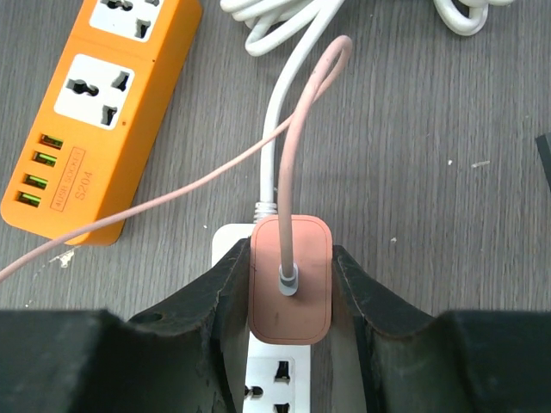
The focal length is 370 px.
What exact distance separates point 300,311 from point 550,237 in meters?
0.170

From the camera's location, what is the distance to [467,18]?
0.659 ft

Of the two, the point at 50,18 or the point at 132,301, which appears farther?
the point at 50,18

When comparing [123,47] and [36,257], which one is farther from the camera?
[36,257]

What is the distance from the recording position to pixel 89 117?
7.71 inches

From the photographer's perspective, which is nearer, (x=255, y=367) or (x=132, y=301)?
(x=255, y=367)

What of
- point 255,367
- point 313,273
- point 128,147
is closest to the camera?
point 313,273

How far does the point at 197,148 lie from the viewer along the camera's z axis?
0.222 meters

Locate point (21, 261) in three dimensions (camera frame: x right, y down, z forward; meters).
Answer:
(-0.137, 0.030, 0.209)

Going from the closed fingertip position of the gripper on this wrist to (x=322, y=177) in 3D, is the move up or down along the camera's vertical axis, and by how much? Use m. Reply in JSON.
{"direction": "up", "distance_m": 0.034}

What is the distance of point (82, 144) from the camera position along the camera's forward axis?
0.639 feet

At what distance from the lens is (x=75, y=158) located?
19.4cm

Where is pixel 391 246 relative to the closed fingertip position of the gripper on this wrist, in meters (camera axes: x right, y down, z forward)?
(0.059, 0.005, 0.058)

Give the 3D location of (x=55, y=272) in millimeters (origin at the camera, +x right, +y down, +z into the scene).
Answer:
(-127, 38, 222)

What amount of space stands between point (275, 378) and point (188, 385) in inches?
5.02

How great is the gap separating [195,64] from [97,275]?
0.137m

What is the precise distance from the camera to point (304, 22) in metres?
0.185

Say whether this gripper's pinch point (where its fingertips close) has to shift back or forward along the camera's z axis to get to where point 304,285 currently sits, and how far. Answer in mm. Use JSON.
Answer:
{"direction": "back", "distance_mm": 28}

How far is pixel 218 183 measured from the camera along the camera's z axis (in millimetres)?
219

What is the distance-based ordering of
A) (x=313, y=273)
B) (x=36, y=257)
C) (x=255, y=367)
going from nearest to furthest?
(x=313, y=273) → (x=255, y=367) → (x=36, y=257)

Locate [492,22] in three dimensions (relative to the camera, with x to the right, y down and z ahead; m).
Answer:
(0.131, -0.111, 0.216)

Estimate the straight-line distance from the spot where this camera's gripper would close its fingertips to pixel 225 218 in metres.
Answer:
0.077

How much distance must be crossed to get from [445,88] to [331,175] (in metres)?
0.086

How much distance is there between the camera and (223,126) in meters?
0.223

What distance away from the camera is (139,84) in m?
0.196

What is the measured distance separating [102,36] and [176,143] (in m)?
0.065

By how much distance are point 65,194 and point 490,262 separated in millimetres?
230
